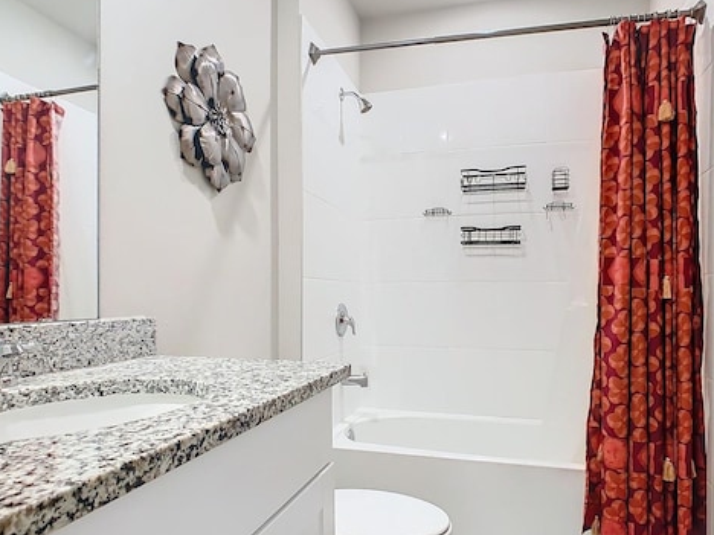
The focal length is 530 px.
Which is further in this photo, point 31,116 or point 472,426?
point 472,426

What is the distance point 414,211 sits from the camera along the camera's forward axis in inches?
113

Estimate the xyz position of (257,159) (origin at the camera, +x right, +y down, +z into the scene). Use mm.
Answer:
(-371, -401, 1997)

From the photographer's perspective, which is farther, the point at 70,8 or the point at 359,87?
the point at 359,87

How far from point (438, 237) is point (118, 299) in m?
1.84

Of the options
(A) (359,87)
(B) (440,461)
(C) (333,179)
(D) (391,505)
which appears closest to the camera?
(D) (391,505)

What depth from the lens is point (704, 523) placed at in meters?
1.74

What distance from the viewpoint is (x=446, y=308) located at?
278cm

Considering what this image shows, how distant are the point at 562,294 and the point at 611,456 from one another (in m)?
0.96

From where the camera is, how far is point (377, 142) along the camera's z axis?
2.95 m

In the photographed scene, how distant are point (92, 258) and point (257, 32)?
1.21 metres

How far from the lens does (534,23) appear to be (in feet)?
8.99

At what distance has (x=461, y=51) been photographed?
2.85 metres

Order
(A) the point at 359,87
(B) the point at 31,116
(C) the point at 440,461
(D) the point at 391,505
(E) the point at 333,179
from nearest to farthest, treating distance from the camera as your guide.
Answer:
(B) the point at 31,116, (D) the point at 391,505, (C) the point at 440,461, (E) the point at 333,179, (A) the point at 359,87

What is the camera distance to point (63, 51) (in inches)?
45.9

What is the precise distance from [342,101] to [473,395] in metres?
1.66

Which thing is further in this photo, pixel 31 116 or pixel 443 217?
pixel 443 217

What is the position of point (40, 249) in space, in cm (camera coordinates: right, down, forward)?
(-65, -4, 110)

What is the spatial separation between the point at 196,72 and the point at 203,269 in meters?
0.58

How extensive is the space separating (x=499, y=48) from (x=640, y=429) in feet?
6.53

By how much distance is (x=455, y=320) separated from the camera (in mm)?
2763

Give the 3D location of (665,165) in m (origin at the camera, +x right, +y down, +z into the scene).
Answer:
(1.09, -0.36, 1.83)

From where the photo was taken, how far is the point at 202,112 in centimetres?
159
